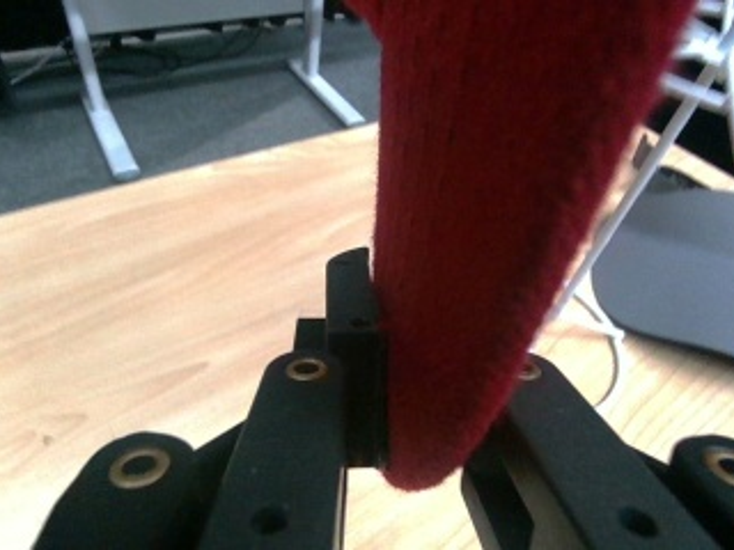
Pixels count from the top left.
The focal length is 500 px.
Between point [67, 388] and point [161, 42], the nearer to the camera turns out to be point [67, 388].
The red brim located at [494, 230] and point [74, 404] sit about 0.289 meters from each other.
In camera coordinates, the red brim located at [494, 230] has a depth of 0.054 meters.
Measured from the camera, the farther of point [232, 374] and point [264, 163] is point [264, 163].
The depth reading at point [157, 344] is 0.304 meters.
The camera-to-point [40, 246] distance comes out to 0.343 meters.
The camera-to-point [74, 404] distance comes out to 0.269 meters.
